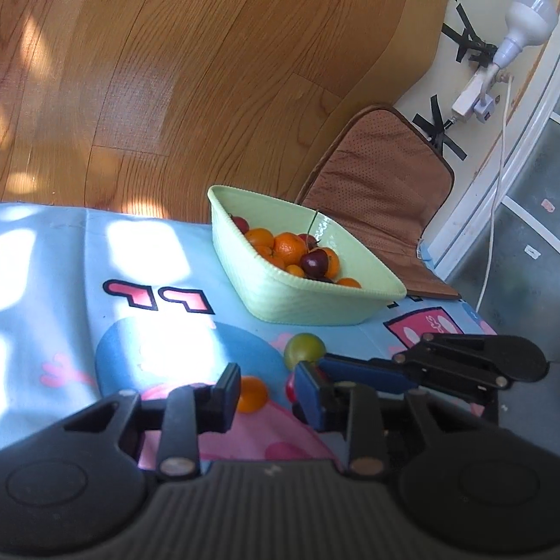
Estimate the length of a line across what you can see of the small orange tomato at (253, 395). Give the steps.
Real size ≈ 2.0 cm
Opposite edges: (251, 413), (257, 377)
Size in the image = sqrt((257 - 251)^2 + (413 - 377)^2) = 36 px
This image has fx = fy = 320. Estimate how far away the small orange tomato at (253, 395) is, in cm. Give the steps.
Distance from the camera = focal length * real size / size in the image = 320 * 2.0 / 36 = 17.8 cm
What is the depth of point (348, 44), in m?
0.277
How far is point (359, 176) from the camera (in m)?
0.443
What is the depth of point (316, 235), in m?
0.388
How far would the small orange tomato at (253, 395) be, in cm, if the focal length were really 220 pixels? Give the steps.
Distance from the camera = focal length * real size / size in the image = 220 * 2.0 / 36 = 12.2 cm
